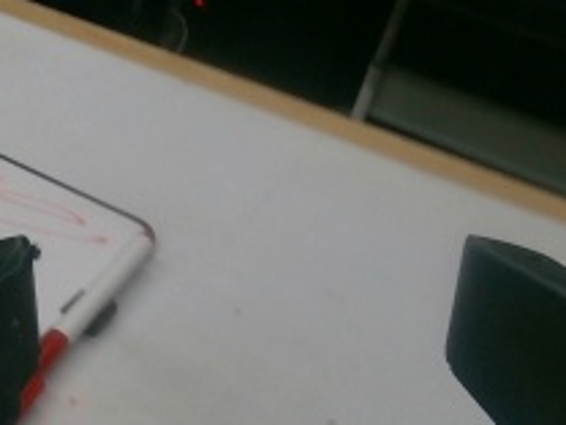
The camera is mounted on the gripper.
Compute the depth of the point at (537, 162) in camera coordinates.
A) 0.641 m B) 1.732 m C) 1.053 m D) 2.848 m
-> B
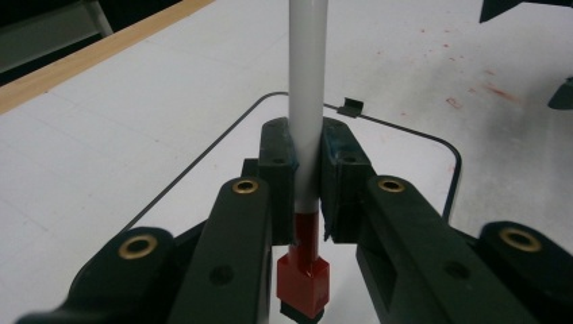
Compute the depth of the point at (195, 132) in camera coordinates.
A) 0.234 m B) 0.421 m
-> A
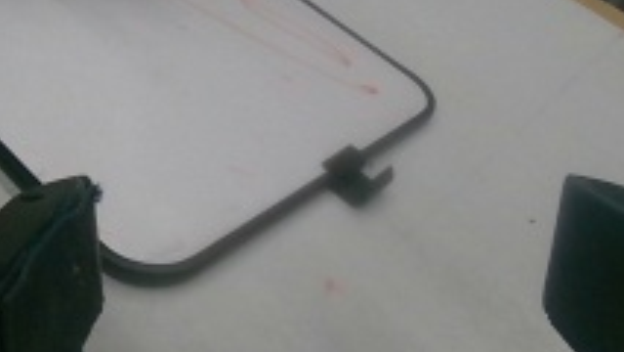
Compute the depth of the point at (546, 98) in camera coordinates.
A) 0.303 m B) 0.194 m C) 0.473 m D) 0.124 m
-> A
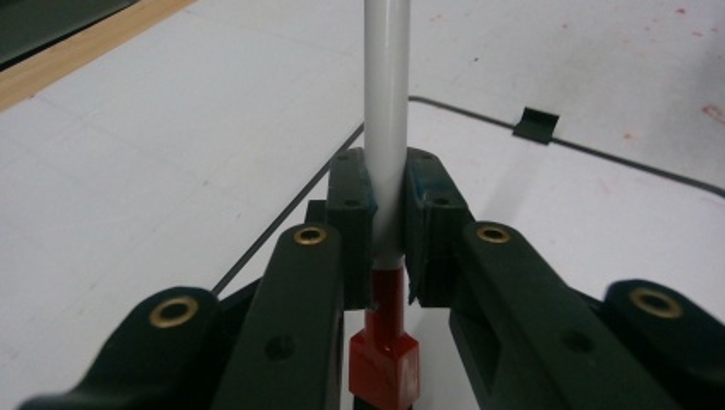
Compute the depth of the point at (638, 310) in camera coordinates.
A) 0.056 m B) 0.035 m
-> A
